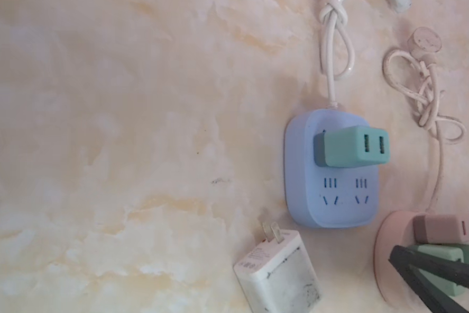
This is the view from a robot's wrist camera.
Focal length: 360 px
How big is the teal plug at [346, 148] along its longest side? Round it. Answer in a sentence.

In real life, the teal plug at [346, 148] is about 6 cm long.

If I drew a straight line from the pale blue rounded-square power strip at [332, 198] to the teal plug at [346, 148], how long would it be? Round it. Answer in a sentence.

The estimated distance from the teal plug at [346, 148] to the pale blue rounded-square power strip at [332, 198] is 6 cm.

